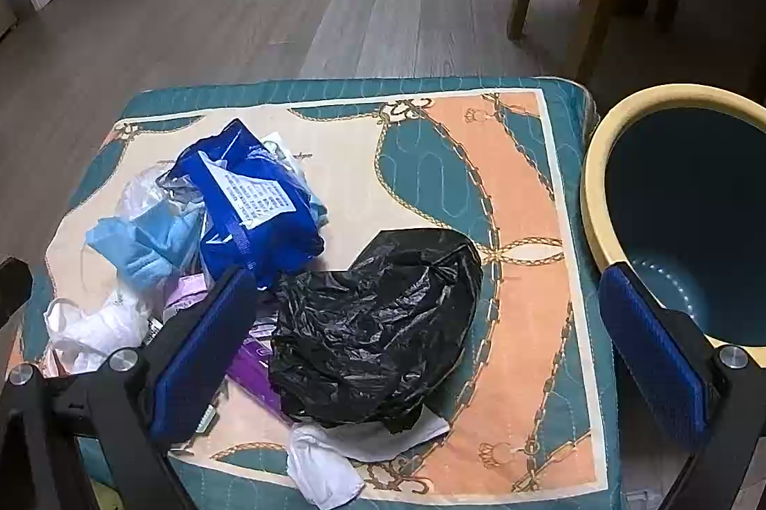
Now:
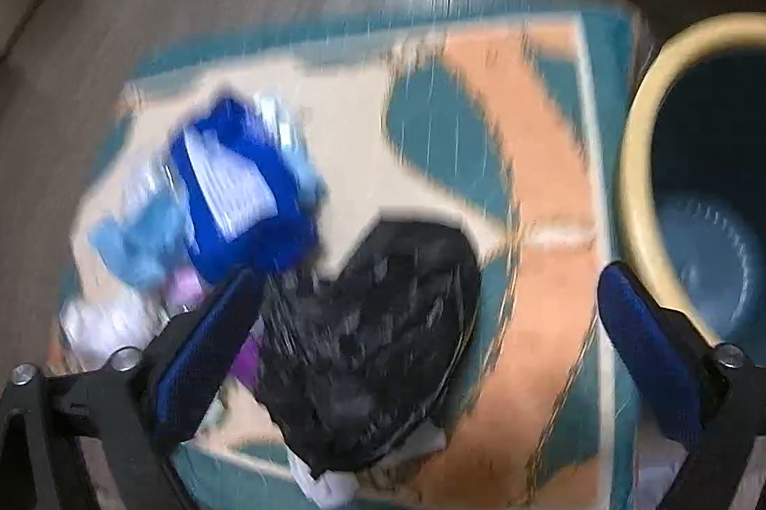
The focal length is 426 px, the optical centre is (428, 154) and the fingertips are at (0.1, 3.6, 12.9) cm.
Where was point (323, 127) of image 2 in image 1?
[323, 164]
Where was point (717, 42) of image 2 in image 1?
[659, 100]
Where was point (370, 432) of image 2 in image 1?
[394, 396]
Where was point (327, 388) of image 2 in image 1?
[346, 362]
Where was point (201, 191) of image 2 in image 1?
[221, 190]
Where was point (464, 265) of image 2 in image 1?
[470, 253]
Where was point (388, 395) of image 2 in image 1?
[409, 362]
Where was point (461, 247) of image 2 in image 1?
[462, 243]
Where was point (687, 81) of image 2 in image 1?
[634, 132]
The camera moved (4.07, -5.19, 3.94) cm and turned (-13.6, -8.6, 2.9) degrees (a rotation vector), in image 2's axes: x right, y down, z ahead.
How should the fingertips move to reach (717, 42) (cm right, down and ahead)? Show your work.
In image 1: (659, 100)
Lens distortion: too large to triangulate
Estimated depth ≈ 23.9 cm
Right of the camera ≈ 20.1 cm
Down from the camera ≈ -7.8 cm
Offset = (right, down, depth) - fingertips = (20.1, -7.8, 23.9) - (0.1, 3.6, 12.9) = (20.0, -11.4, 11.0) cm
If I closed now, would that point be between the fingertips? no
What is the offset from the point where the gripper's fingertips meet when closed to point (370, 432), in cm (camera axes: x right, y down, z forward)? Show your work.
In image 1: (394, 396)
Lens distortion: too large to triangulate
Estimated depth ≈ 14.7 cm
Right of the camera ≈ -2.4 cm
Down from the camera ≈ 11.5 cm
Offset = (right, down, depth) - fingertips = (-2.4, 11.5, 14.7) - (0.1, 3.6, 12.9) = (-2.5, 7.9, 1.8) cm
If I closed now, would that point be between the fingertips? no
